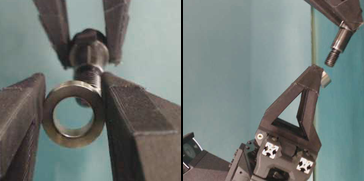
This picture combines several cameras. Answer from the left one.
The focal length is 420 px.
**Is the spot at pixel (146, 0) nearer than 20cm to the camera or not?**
nope

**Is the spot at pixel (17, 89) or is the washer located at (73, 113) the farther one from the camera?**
the washer located at (73, 113)

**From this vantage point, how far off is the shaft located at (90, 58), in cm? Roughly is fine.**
18cm

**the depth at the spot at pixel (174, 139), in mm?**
83mm

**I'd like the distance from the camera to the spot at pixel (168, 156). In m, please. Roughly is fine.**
0.08m

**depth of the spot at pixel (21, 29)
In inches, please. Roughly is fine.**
13in

